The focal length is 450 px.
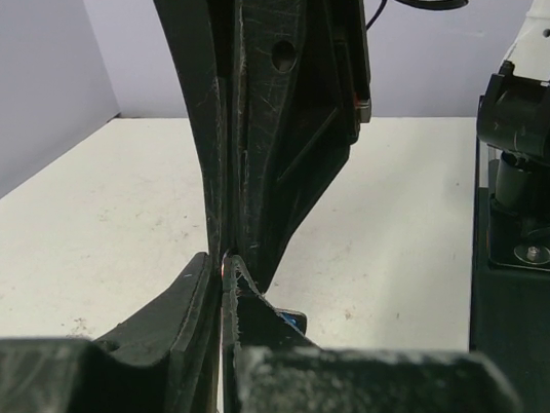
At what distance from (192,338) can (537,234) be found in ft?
1.474

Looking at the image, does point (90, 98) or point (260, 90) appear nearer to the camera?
point (260, 90)

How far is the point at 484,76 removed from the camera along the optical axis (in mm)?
717

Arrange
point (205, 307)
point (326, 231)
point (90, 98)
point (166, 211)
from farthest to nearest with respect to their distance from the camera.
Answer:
point (90, 98) → point (166, 211) → point (326, 231) → point (205, 307)

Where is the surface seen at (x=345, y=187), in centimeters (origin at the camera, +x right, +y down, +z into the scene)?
(9.0, -2.4, 58.7)

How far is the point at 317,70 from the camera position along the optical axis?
0.547 ft

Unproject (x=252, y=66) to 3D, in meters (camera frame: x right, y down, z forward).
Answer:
(-0.008, -0.046, 0.147)

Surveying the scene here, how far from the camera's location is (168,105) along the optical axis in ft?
3.120

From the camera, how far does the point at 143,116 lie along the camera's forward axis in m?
0.991

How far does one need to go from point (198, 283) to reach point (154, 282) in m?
0.391

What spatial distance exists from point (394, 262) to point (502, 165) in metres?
0.145

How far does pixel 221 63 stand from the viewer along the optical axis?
0.151 meters

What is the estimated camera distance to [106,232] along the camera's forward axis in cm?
57.2

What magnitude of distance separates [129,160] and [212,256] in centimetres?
64.7

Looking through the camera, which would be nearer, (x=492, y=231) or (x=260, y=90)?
(x=260, y=90)

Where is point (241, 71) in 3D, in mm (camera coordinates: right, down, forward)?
(-12, -46, 151)

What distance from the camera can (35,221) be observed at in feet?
2.052

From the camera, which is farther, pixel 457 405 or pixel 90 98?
pixel 90 98

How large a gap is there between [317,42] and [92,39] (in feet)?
2.937

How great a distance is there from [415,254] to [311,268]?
4.17 inches

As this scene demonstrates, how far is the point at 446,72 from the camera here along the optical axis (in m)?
0.731

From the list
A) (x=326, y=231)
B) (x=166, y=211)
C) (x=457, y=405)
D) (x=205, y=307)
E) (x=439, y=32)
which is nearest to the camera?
(x=457, y=405)

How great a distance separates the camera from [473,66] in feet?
2.343
